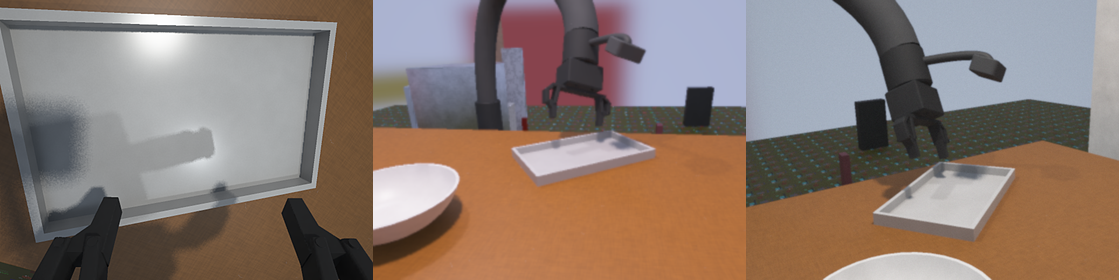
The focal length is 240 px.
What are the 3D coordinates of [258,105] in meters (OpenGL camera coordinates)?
(0.057, 0.028, -0.191)

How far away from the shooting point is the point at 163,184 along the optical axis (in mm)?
184

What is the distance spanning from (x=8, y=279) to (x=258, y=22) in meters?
1.327

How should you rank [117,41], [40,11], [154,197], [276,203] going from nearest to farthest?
[40,11] < [117,41] < [154,197] < [276,203]

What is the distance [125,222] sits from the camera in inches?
6.60

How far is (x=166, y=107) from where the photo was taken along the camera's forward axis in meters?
0.169

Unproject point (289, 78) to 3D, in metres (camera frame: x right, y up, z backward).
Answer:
(0.083, 0.050, -0.194)

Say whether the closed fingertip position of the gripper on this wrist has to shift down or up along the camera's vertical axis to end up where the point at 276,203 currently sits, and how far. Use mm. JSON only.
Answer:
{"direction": "down", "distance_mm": 23}

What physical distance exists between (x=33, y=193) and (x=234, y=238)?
0.168 metres

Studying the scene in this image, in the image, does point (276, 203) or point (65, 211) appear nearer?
point (65, 211)

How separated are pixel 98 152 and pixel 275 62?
0.482ft

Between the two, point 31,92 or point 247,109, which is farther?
point 247,109

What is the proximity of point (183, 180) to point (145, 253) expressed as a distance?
0.228 ft

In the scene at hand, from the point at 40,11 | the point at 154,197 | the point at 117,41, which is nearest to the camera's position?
the point at 40,11

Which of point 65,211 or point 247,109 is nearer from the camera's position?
point 65,211

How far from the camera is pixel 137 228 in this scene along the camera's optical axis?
0.623 feet

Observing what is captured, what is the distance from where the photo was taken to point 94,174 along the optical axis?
6.55 inches

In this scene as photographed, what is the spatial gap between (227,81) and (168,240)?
138 mm

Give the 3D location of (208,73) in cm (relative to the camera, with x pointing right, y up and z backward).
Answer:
(1.6, 4.8, -17.2)

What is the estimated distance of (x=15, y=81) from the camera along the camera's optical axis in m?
0.133

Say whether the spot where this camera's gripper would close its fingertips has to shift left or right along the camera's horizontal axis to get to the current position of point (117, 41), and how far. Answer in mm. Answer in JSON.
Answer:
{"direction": "left", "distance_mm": 52}

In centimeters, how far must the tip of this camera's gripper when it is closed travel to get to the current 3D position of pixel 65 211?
9.9

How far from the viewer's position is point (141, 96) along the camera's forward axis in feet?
0.534

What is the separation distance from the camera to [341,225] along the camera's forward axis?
26.3cm

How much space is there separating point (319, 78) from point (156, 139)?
5.42 inches

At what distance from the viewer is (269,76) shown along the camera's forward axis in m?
0.188

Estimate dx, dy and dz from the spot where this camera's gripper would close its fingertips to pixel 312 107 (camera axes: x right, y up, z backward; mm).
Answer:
(97, 65, -65)
